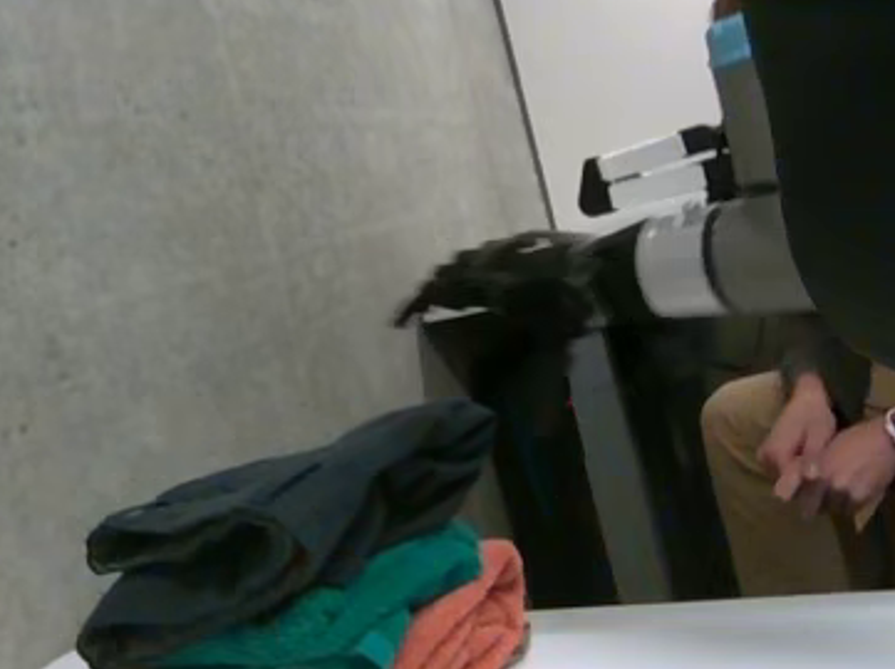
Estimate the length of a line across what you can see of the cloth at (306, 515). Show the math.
Actual size ~ 27.0 cm
Edge pixels: (97, 604), (492, 437)
Size in the image = sqrt((492 - 97)**2 + (604 - 437)**2) = 429 px
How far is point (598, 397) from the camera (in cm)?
170.8
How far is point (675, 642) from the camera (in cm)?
62.8
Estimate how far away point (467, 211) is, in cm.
222.1
